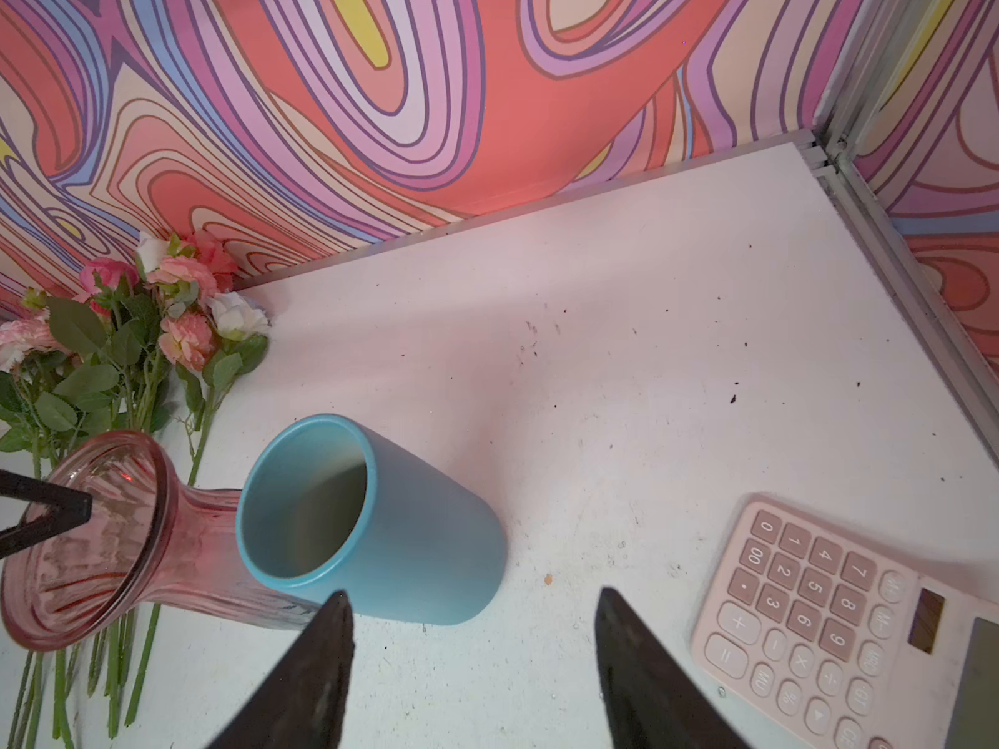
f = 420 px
Input: My fingers vs the pink calculator: how far apart, left to right? Measure in centimetres.
Output: right by 24.0
Input: Vertical offset of the pink calculator w.r.t. gripper axis, gripper frame. Measure in centimetres.
Output: down by 16.5
Input: With 3.8 cm more along my pointing direction, would I still be short of the pink calculator?
Output: yes
